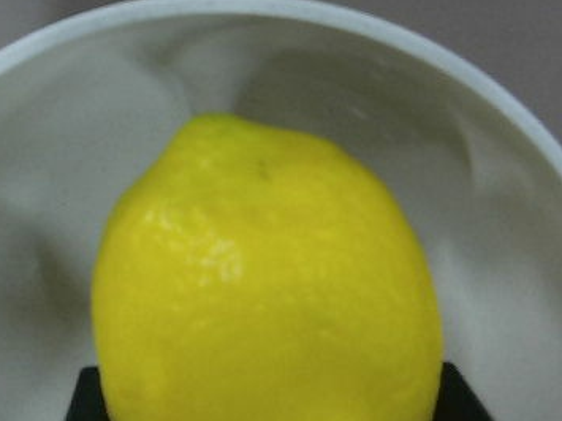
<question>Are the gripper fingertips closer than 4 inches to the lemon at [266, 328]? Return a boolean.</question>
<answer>True</answer>
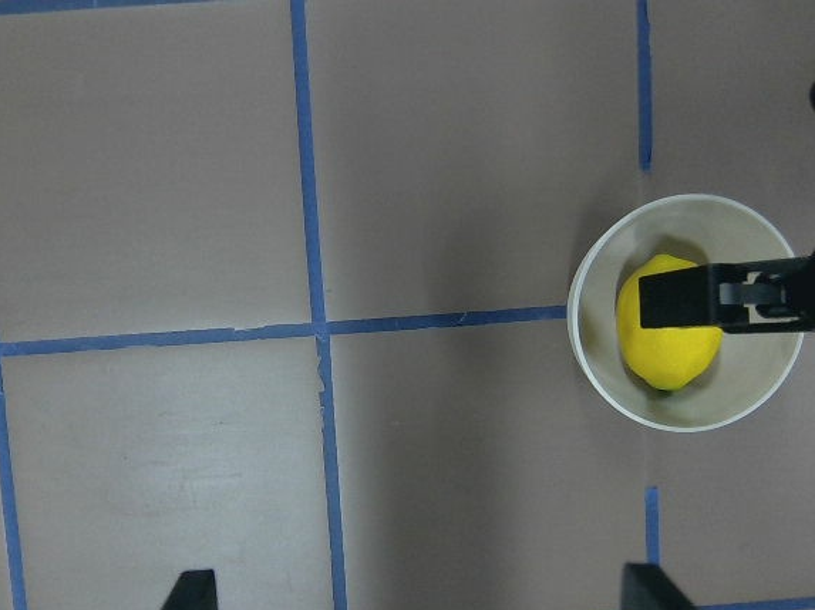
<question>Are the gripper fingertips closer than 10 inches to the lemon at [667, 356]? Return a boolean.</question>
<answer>False</answer>
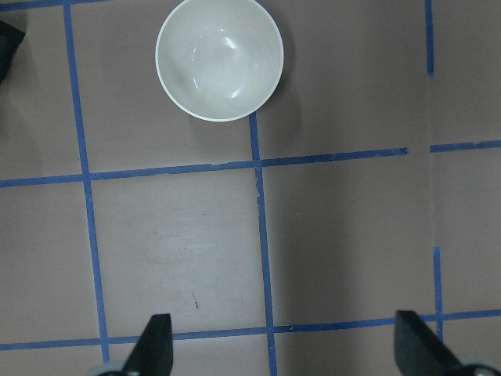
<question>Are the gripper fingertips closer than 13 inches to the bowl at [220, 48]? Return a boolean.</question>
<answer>False</answer>
